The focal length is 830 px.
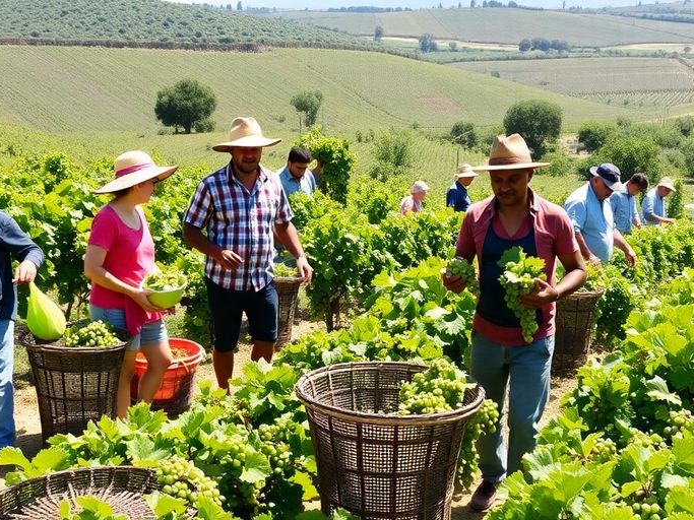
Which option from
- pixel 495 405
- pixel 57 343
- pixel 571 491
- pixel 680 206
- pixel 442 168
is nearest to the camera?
pixel 571 491

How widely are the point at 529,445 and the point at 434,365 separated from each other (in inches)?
49.3

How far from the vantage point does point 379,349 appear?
5.10 meters

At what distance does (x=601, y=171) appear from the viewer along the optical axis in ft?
25.2

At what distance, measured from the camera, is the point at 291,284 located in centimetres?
907

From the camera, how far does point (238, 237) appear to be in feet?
19.5

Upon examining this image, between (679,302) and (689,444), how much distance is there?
3.71 meters

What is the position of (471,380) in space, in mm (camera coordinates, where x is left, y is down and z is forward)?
(-640, 617, 4201)

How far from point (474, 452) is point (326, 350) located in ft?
3.46

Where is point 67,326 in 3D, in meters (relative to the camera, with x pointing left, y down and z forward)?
(2.06, 0.49, 6.20)

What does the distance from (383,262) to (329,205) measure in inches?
99.6

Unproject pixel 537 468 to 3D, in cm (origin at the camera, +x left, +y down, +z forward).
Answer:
(-76, 84, 329)

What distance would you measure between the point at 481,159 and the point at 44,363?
6612 cm

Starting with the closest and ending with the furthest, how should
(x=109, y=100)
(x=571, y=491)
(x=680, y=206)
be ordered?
(x=571, y=491) → (x=680, y=206) → (x=109, y=100)

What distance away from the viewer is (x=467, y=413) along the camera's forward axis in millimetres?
3623

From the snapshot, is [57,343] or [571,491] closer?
[571,491]

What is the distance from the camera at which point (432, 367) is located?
158 inches

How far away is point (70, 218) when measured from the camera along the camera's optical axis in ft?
28.5

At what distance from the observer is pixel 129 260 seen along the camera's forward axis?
563 centimetres

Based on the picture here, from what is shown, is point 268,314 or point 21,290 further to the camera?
point 21,290

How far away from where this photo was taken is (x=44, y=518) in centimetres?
301

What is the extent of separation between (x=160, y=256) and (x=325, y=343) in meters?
6.33

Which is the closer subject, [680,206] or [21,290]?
[21,290]
